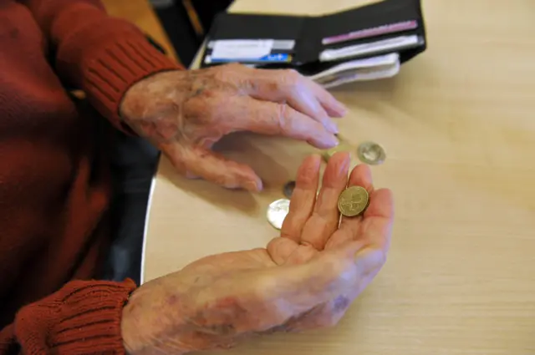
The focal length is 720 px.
> Say how far the gold coin at x=353, y=201 is from the silver coin at x=277, y=212.
a) 6.3 centimeters
b) 3.8 centimeters
c) 2.3 centimeters
d) 1.4 centimeters
a) 6.3 centimeters
> Checking: how far is point x=408, y=210 from point x=433, y=175?
a) 3.5 centimeters
b) 2.3 centimeters
a) 3.5 centimeters
> How far does the silver coin at x=277, y=212 lie from the point of view of this shot?
a) 52.1 centimeters
b) 25.8 centimeters
c) 105.1 centimeters
d) 12.8 centimeters
a) 52.1 centimeters
> Tell me the distance from the camera to the gold coin at x=353, y=201.
a) 7.6 centimeters
b) 26.1 centimeters
c) 48.4 centimeters
d) 14.1 centimeters
c) 48.4 centimeters
